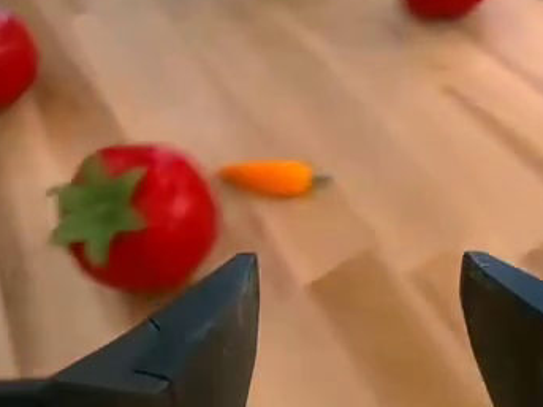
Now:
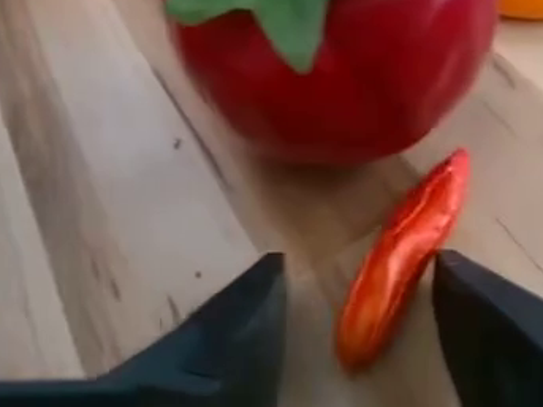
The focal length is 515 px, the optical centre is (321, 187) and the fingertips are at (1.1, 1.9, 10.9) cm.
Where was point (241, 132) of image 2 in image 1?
[96, 281]
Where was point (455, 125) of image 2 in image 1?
[224, 260]
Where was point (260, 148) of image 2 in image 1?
[106, 287]
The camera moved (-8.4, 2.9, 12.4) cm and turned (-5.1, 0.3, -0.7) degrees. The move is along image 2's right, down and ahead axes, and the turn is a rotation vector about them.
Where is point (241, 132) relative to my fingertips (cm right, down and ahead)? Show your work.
Same point in image 1: (96, 281)
Lens distortion: small
Without the rotation = (96, 281) rotated by (5.1, -0.3, 0.7) degrees = (95, 232)
Shift in x = 95 - 241 = -146 px
Pixels from centre = 95 - 321 = -226 px
Depth = (focal length · move right - pixels from centre · move ahead) / shift = (515 · (-8.4) - (-226) · 12.4) / (-146) = (-4326 - (-2802.4)) / (-146) = -1523.6 / (-146) = 10.4 cm
Right of the camera = (x - centre x) · depth / focal length = (241 - 321) · 10.4 / 515 = -1.6 cm
Down from the camera = (y - centre y) · depth / focal length = (132 - 187) · 10.4 / 515 = -1.1 cm
Offset = (right, down, depth) - fingertips = (-1.6, -1.1, 10.4) - (1.1, 1.9, 10.9) = (-2.7, -3.0, -0.5) cm
Between the fingers? no
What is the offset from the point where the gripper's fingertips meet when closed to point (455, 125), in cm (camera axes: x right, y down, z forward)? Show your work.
Same point in image 1: (224, 260)
Lens distortion: small
Without the rotation = (224, 260) rotated by (5.1, -0.3, 0.7) degrees = (221, 213)
Shift in x = 221 - 455 = -234 px
Pixels from centre = 221 - 321 = -100 px
Depth = (focal length · move right - pixels from centre · move ahead) / shift = (515 · (-8.4) - (-100) · 12.4) / (-234) = (-4326 - (-1240)) / (-234) = -3086 / (-234) = 13.2 cm
Right of the camera = (x - centre x) · depth / focal length = (455 - 321) · 13.2 / 515 = 3.4 cm
Down from the camera = (y - centre y) · depth / focal length = (125 - 187) · 13.2 / 515 = -1.6 cm
Offset = (right, down, depth) - fingertips = (3.4, -1.6, 13.2) - (1.1, 1.9, 10.9) = (2.3, -3.5, 2.3) cm
Between the fingers? no
